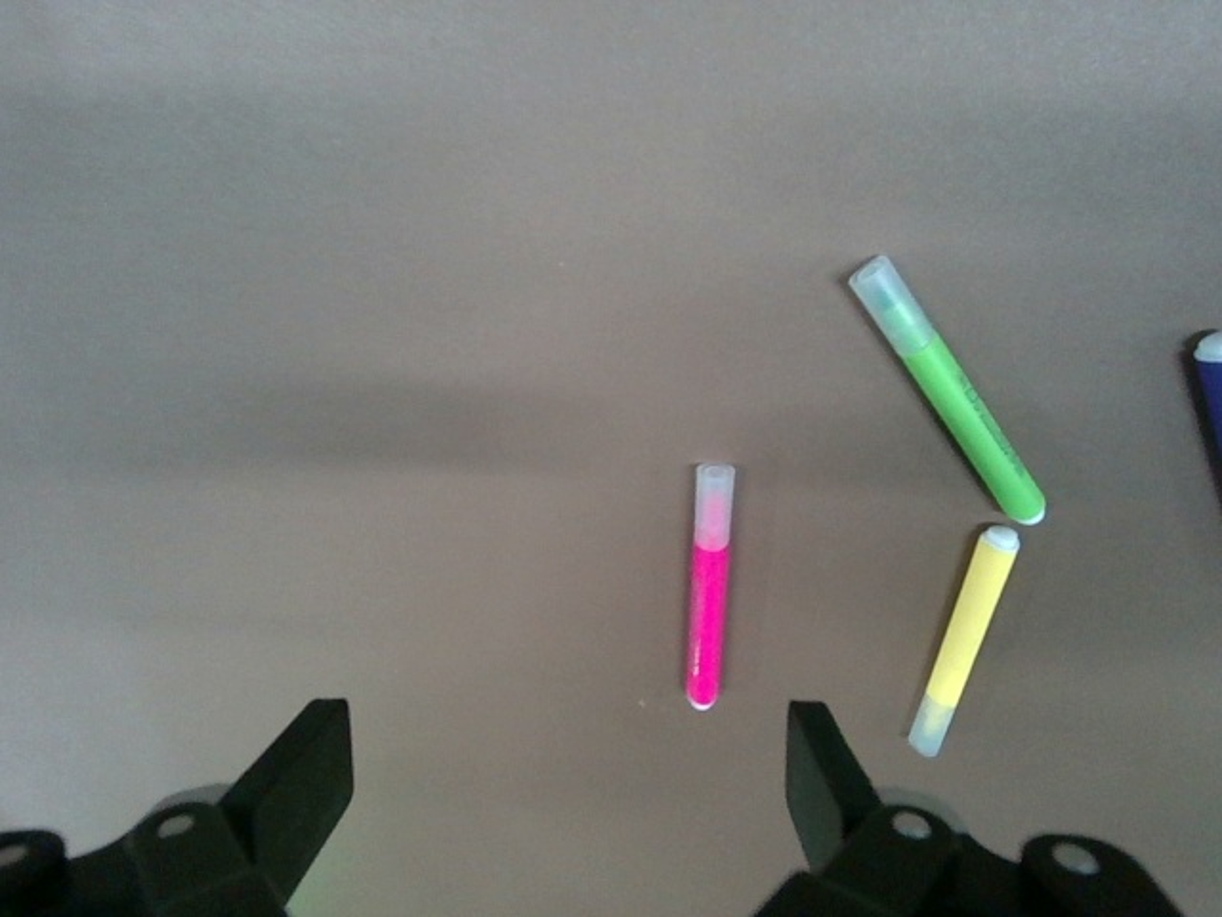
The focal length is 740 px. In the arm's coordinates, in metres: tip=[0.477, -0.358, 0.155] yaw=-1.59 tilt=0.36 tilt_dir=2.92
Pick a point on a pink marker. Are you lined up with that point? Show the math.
Pink marker: pixel (707, 587)
Spot straight below the gripper: (619, 449)
Offset right in the picture ~ 0.038 m
Offset up in the picture ~ -0.065 m
Picture right, in the arm's axes = (cos(yaw), sin(yaw)) = (cos(-1.59), sin(-1.59)) = (-0.019, -1.000)
Picture up, in the arm's axes = (-sin(yaw), cos(yaw)) = (1.000, -0.019)
Move = offset right * picture right + offset up * picture up = 0.038 * (-0.019, -1.000) + (-0.065) * (1.000, -0.019) = (-0.066, -0.037) m
Target = tip + move = (0.477, -0.358) + (-0.066, -0.037) = (0.411, -0.395) m
Distance to move = sqrt((-0.066)**2 + (-0.037)**2) = 0.076 m
Lined up (within 0.02 m)? 0.076 >= 0.02, so no
